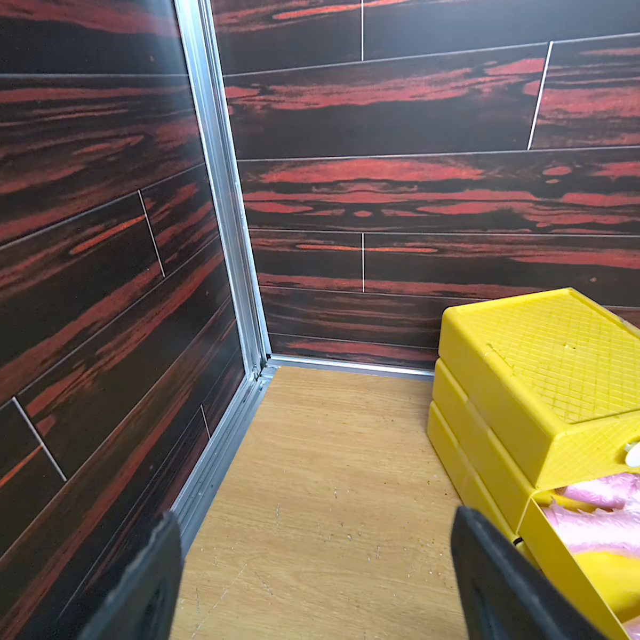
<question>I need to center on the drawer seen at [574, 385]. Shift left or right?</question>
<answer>Right</answer>
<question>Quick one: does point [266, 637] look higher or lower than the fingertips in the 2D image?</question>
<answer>Lower</answer>
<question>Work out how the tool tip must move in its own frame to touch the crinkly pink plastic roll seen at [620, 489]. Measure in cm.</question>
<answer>Right by 31.2 cm; down by 21.5 cm; forward by 18.9 cm</answer>
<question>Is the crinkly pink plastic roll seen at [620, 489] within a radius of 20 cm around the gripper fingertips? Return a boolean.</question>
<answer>False</answer>
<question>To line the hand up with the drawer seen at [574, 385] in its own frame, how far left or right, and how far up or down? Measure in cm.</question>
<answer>Right by 24.6 cm; down by 11.1 cm</answer>
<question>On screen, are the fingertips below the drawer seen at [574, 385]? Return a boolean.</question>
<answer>True</answer>
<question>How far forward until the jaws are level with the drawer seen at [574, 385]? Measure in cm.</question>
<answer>21.3 cm</answer>
